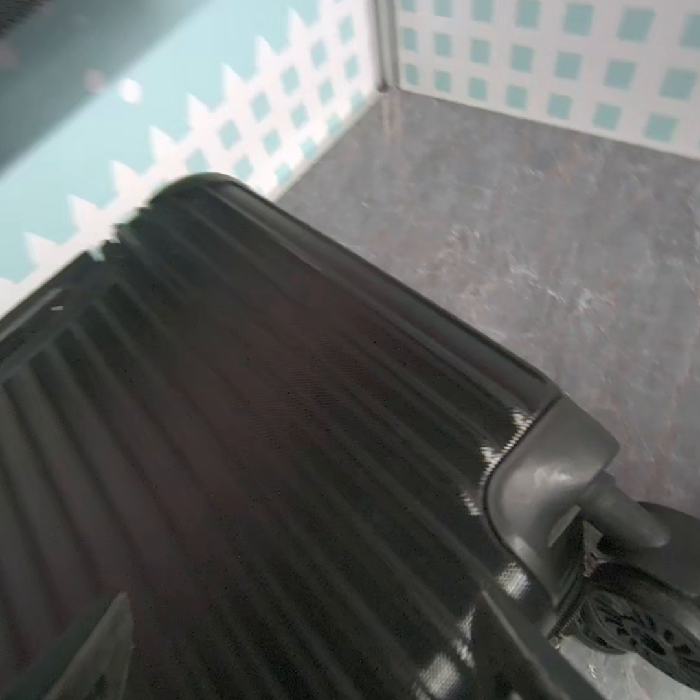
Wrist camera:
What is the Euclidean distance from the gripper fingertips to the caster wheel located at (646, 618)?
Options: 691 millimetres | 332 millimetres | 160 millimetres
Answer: 160 millimetres
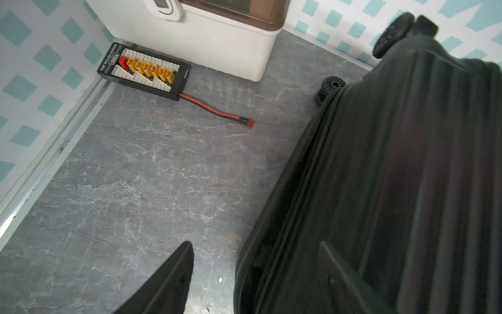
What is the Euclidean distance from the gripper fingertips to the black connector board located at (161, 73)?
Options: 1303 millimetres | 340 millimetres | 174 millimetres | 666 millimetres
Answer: 340 millimetres
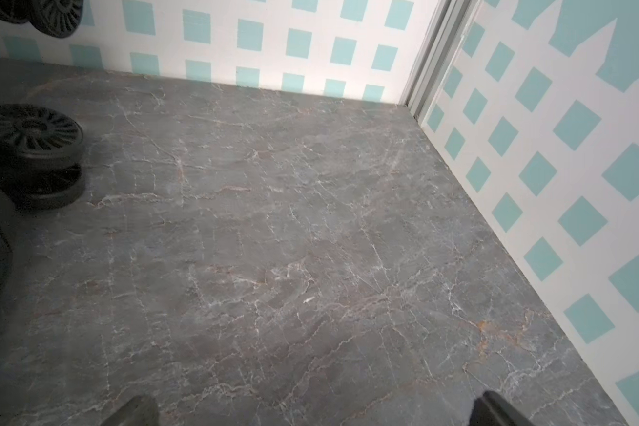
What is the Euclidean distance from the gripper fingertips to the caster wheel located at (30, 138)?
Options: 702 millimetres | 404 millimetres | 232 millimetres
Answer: 232 millimetres
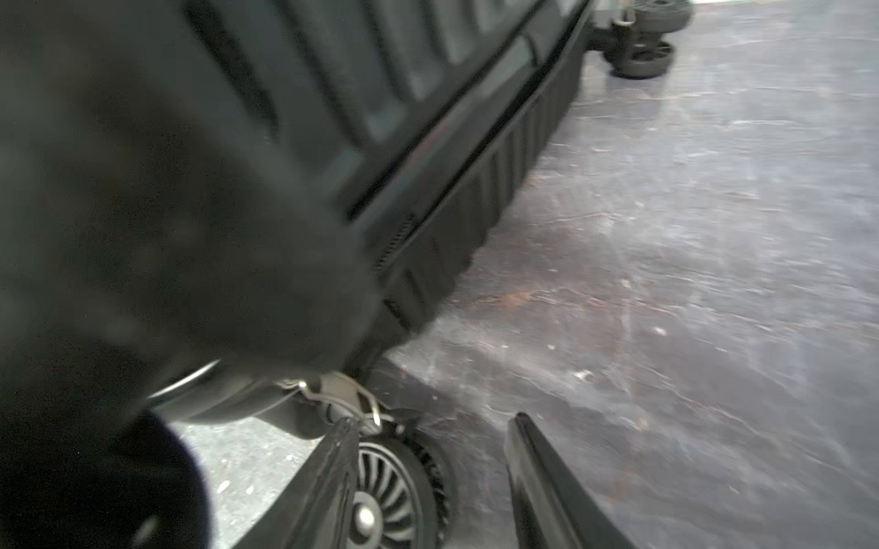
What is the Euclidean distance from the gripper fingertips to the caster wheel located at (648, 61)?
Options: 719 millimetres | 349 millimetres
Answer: 349 millimetres
